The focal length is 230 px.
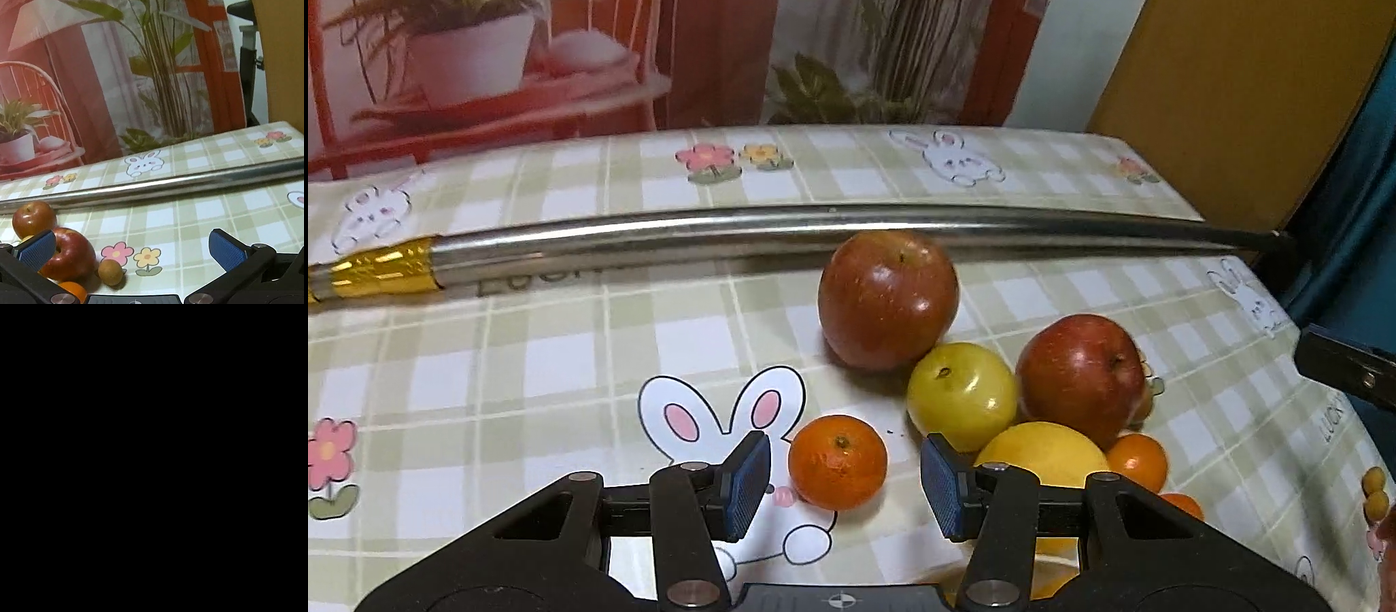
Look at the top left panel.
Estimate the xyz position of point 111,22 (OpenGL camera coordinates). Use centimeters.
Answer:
(-10.0, 34.6, -54.8)

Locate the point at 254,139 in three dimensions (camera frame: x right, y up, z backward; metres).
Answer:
(0.199, 0.027, -0.428)

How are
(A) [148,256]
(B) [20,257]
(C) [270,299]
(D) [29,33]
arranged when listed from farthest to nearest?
(D) [29,33], (A) [148,256], (B) [20,257], (C) [270,299]

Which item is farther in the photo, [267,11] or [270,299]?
[267,11]

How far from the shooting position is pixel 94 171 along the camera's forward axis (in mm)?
473

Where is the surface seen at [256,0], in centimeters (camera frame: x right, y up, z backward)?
(22.5, 32.5, -38.5)

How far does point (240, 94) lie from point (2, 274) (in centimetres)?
68.7

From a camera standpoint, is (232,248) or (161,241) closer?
(232,248)

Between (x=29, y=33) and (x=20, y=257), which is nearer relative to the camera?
(x=20, y=257)

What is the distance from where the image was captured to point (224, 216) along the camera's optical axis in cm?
27.4

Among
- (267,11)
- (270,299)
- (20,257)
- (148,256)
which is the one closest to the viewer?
(270,299)

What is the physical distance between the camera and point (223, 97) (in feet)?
2.100

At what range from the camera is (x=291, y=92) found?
1.404ft

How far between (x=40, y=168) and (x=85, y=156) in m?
0.165

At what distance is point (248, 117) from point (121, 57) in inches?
22.82

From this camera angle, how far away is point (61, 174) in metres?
0.502

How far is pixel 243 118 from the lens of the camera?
665mm

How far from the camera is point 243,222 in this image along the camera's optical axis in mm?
255

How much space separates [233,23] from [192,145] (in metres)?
0.619

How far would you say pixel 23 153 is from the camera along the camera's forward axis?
692 millimetres

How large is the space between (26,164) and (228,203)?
0.666 m

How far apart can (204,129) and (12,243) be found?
1.862 feet

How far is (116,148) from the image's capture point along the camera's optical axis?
71.1 centimetres
